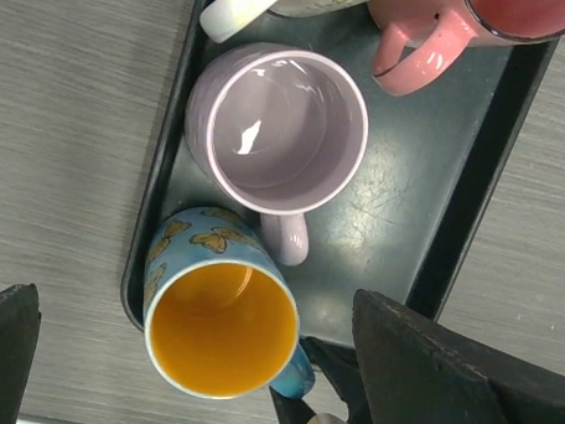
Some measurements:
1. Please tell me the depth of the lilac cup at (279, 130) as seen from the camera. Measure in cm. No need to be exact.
38 centimeters
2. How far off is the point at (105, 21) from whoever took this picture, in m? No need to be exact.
0.34 meters
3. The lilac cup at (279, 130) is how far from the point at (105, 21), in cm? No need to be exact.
14 centimeters
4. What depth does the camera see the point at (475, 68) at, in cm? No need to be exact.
41 centimeters
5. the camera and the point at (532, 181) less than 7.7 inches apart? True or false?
false
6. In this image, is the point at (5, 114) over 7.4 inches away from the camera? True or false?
true
